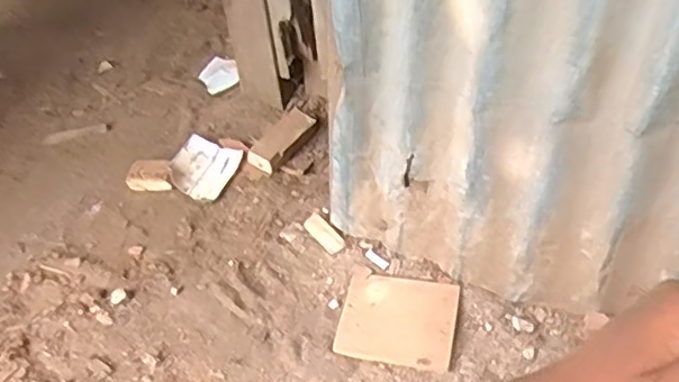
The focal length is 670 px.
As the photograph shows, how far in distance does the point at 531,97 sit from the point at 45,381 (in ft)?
2.08

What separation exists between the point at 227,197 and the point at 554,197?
0.49 meters

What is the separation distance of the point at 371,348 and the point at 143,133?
0.56 metres

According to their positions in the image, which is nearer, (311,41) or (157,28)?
(311,41)

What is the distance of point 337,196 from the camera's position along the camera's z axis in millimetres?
879

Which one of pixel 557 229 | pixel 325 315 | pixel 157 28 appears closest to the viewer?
pixel 557 229

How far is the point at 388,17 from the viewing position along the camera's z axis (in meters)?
0.69

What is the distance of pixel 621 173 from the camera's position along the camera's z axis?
676mm

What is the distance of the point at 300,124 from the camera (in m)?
1.06

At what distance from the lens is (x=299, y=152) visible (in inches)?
41.52

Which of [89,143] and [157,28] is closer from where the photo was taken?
[89,143]

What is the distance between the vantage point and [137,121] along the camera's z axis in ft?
3.79

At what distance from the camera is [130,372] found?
0.80 meters

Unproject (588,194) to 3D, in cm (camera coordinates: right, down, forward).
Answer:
(26.2, 0.4, 70.8)

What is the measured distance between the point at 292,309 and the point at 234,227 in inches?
6.61

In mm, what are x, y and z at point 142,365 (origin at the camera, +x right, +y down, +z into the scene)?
(-237, 210, 807)

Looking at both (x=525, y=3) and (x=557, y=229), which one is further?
(x=557, y=229)

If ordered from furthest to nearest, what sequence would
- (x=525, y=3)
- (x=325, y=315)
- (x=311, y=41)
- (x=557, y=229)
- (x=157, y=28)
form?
(x=157, y=28) > (x=311, y=41) > (x=325, y=315) > (x=557, y=229) > (x=525, y=3)

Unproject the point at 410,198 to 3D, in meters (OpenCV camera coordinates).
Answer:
(0.086, 0.009, 0.815)

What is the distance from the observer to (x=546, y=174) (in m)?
0.72

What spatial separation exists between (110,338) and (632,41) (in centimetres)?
67.2

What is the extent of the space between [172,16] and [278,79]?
0.45m

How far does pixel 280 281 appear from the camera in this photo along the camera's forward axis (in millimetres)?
897
